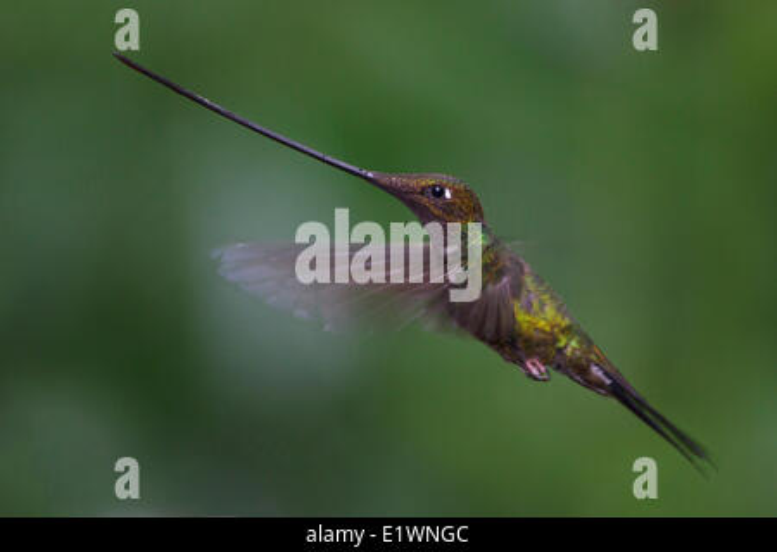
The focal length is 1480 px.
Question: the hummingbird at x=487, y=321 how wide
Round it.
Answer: 4 centimetres

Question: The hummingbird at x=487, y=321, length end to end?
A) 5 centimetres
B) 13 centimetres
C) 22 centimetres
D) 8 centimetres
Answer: C)

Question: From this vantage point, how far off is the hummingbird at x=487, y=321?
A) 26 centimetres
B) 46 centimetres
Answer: B)

